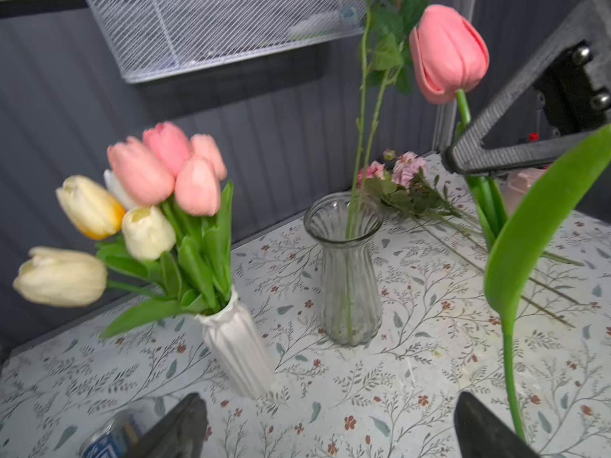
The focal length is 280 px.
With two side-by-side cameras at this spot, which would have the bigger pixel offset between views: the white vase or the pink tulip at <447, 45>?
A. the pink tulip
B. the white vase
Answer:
A.
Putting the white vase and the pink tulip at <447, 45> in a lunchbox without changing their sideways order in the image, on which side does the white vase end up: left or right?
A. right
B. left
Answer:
B.
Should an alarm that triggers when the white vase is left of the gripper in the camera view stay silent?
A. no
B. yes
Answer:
A.
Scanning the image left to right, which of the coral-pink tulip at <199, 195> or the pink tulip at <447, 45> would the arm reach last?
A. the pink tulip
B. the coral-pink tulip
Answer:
A.
